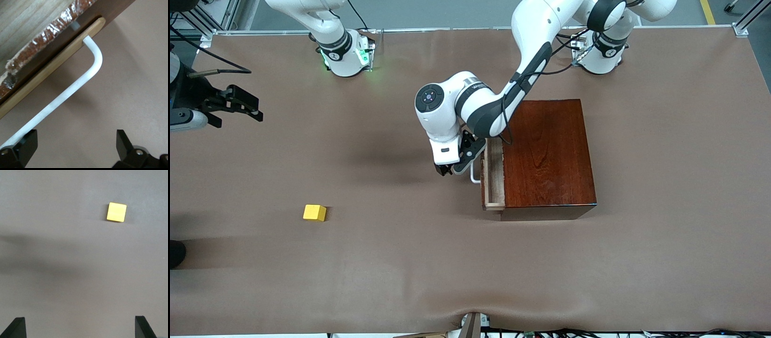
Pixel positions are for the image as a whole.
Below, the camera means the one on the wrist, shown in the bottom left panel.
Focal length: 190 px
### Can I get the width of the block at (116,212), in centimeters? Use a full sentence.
To grasp the block at (116,212), the gripper must open about 5.4 centimeters.

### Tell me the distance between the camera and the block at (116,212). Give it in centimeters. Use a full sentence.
The distance between the lens and the block at (116,212) is 53.7 centimeters.

